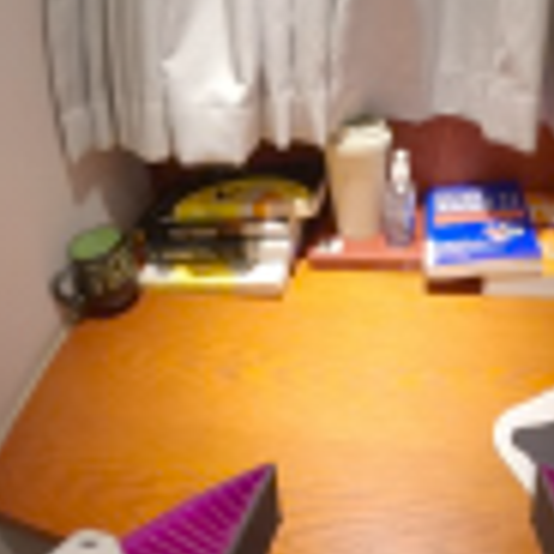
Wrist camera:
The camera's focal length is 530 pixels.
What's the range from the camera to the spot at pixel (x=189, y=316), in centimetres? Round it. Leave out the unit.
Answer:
69
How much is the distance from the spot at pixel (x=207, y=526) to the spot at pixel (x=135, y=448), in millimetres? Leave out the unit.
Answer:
439
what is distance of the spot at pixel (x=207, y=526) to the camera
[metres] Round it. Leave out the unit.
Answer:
0.12
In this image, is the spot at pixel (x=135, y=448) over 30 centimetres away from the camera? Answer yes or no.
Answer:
yes
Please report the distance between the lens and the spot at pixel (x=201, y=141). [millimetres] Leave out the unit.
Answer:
587
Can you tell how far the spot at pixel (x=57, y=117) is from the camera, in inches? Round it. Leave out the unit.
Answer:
25
